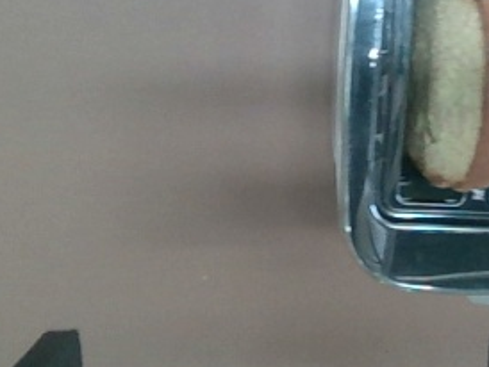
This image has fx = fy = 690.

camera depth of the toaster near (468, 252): 0.38 m
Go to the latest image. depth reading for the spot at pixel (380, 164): 0.37 m
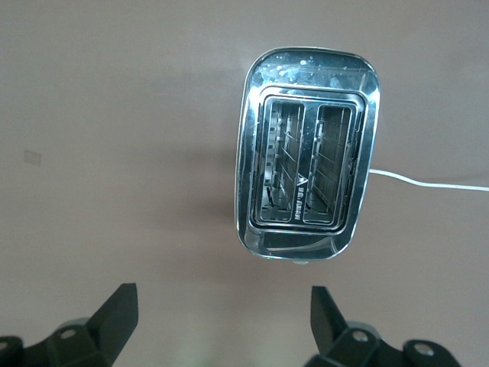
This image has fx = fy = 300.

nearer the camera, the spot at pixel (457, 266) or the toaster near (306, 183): the toaster near (306, 183)
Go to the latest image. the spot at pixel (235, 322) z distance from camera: 0.61 m
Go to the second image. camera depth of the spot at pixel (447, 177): 0.53 m
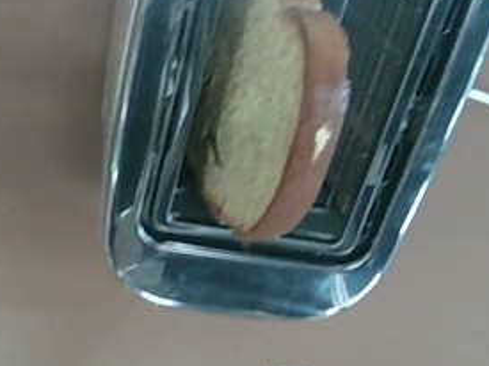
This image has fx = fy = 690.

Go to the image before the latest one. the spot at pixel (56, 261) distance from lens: 0.57 m
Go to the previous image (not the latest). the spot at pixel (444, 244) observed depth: 0.57 m
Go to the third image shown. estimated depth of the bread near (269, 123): 0.28 m
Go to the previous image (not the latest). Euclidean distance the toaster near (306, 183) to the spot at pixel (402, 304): 0.44 m
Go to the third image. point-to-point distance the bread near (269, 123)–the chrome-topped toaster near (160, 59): 0.06 m
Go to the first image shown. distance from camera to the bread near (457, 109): 0.33 m
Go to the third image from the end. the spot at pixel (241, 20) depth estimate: 0.53 m
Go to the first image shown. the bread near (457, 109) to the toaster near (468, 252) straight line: 0.09 m
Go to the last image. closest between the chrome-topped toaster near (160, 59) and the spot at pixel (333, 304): the chrome-topped toaster near (160, 59)
